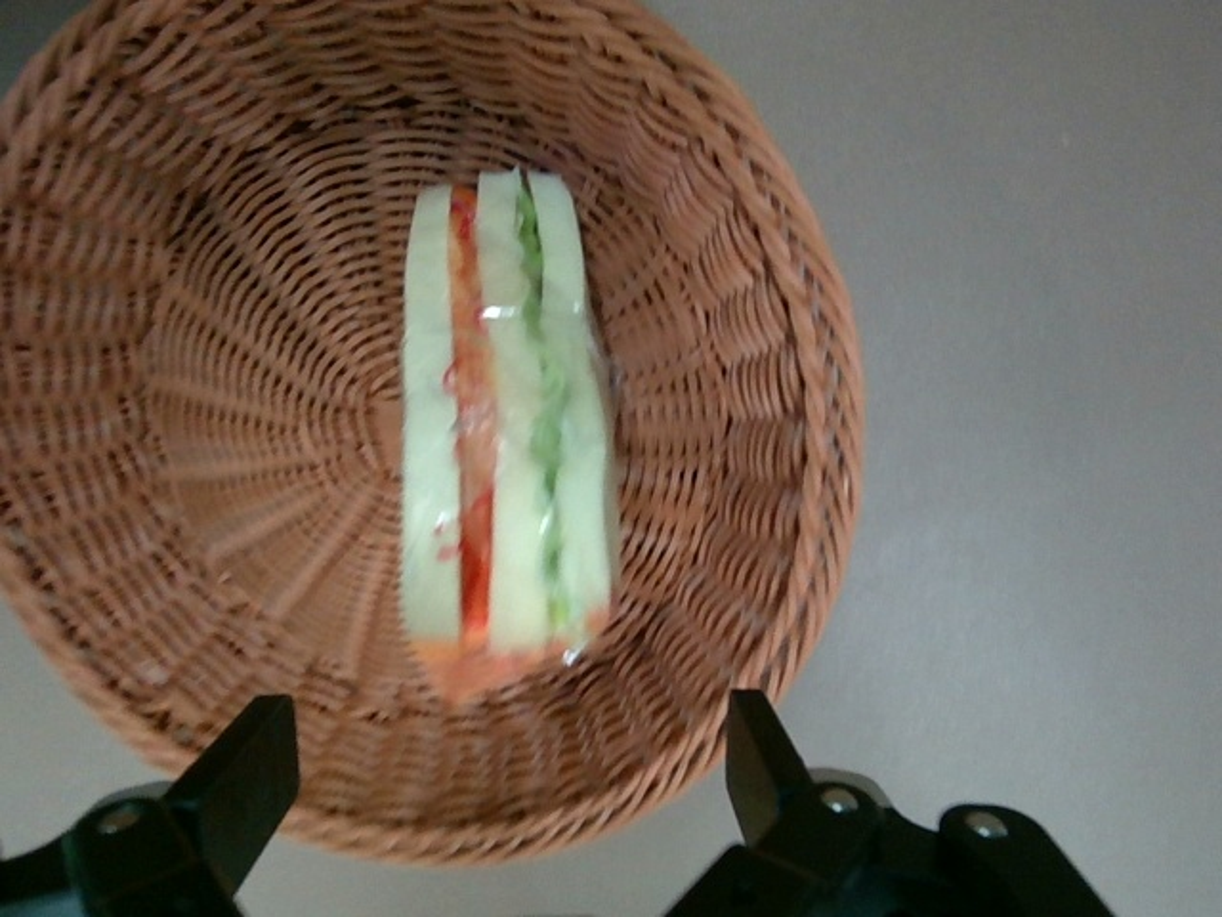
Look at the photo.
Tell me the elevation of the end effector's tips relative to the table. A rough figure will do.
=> 12 cm
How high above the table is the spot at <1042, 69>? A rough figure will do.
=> 0 cm
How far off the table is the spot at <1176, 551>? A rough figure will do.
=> 0 cm
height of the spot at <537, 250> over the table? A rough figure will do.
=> 5 cm
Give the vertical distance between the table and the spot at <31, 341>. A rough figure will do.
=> 4 cm
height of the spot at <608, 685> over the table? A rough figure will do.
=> 2 cm
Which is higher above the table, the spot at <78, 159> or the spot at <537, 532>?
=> The spot at <537, 532>
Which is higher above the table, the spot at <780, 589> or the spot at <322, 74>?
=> The spot at <780, 589>
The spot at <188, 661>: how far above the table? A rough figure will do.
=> 3 cm
